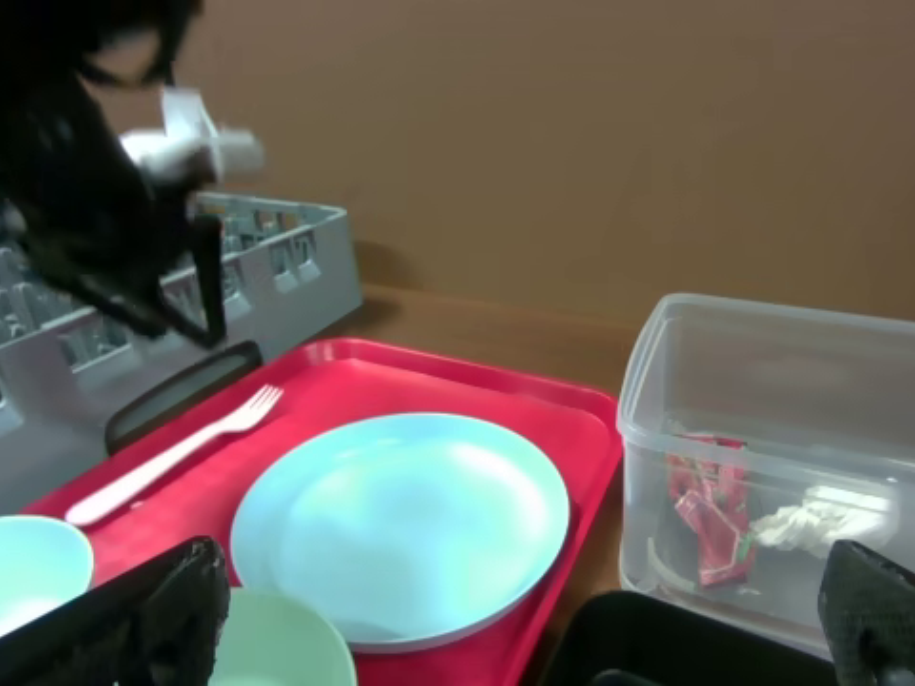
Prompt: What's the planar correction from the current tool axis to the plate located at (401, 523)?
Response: 7.3 centimetres left, then 17.5 centimetres down.

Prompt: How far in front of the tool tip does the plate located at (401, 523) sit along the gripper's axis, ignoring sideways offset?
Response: About 21.1 centimetres.

